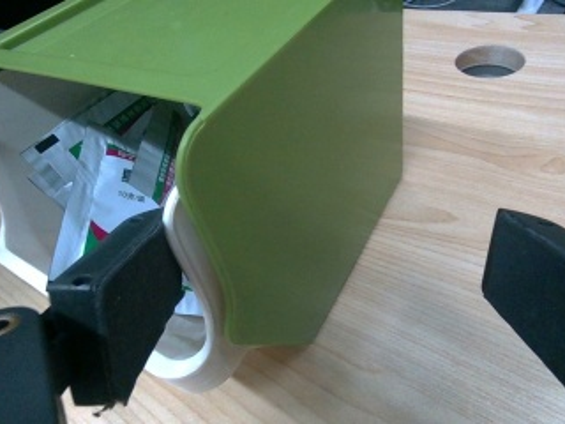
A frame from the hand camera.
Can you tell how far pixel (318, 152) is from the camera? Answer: The z-distance from the camera to pixel (318, 152) is 5.2 in.
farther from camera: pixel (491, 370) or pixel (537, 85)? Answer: Comparing pixel (491, 370) with pixel (537, 85), the object at greater depth is pixel (537, 85).
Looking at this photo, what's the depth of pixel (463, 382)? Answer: Seen from the camera, pixel (463, 382) lies at a depth of 6.0 in.
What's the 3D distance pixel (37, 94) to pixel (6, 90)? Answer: The 3D distance between pixel (37, 94) and pixel (6, 90) comes to 0.5 in.
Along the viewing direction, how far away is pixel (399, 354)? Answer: The distance between the lens and pixel (399, 354) is 6.5 in.
